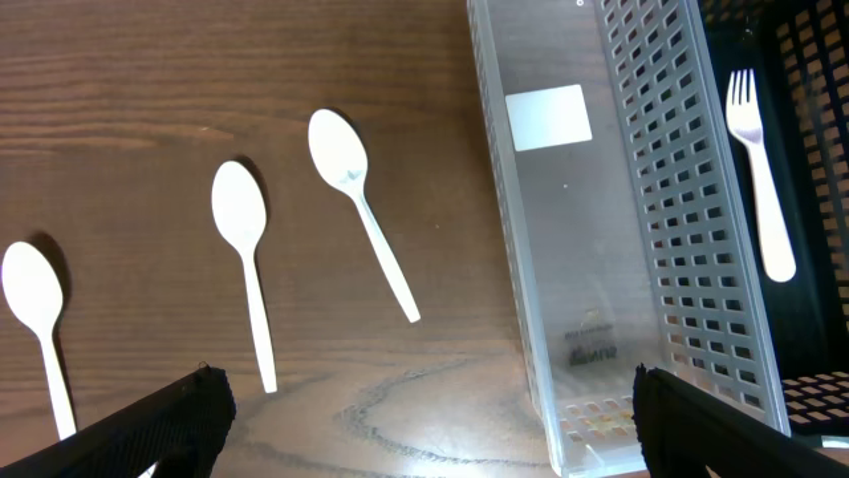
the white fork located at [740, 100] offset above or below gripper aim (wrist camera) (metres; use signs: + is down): -0.024
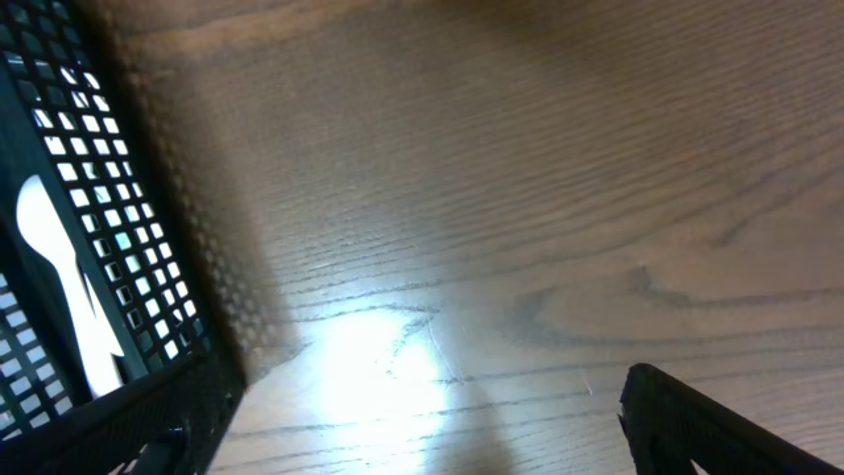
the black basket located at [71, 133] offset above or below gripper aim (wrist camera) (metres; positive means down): -0.032
